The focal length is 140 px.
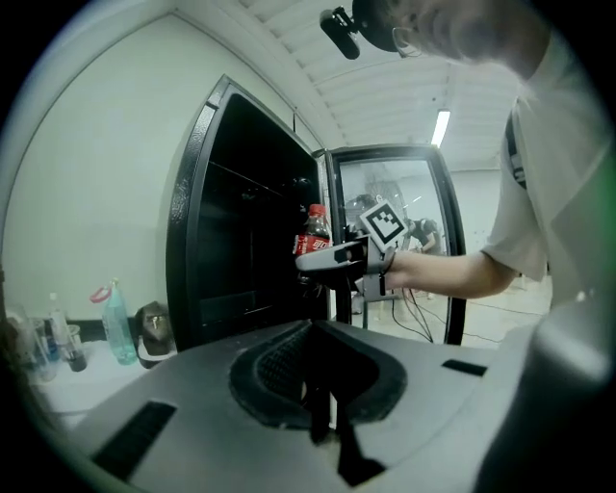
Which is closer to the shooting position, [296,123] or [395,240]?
[395,240]

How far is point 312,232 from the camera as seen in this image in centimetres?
23.4

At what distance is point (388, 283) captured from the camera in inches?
8.82

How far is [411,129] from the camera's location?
6.073ft

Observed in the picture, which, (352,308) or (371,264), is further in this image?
(352,308)

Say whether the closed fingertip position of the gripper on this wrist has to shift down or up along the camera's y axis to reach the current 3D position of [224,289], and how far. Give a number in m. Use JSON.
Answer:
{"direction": "down", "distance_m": 0.089}

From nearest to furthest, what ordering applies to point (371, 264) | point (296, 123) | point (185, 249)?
1. point (185, 249)
2. point (371, 264)
3. point (296, 123)

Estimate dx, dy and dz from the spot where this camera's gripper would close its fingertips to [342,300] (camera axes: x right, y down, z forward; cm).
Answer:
(7.8, 9.2, 25.8)

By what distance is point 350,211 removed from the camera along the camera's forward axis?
41.5 centimetres

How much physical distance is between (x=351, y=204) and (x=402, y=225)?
0.231 meters

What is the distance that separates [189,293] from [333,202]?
0.376m

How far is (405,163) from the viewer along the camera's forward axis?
374 millimetres

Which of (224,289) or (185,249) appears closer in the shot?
(185,249)

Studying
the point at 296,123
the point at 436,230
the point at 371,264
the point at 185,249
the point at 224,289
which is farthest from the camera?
the point at 296,123

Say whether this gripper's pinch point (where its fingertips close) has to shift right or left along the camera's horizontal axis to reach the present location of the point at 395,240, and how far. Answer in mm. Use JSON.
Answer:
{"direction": "right", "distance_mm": 121}

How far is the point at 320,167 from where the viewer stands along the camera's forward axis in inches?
17.18

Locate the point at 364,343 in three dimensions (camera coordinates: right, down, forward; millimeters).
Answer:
(30, 53, 68)

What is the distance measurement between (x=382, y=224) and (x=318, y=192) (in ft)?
0.898

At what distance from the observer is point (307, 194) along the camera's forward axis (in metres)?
0.440

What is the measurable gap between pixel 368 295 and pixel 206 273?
1.438 feet

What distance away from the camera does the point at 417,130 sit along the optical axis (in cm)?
183.4

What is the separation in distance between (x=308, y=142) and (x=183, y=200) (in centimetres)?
207.4

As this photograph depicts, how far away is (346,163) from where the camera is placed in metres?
0.417

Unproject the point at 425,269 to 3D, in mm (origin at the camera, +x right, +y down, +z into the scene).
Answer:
(198, 39, 208)

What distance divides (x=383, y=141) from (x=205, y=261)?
329.9cm

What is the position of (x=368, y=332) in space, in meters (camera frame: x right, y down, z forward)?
(0.038, 0.056, 0.083)

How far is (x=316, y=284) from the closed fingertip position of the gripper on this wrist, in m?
0.138
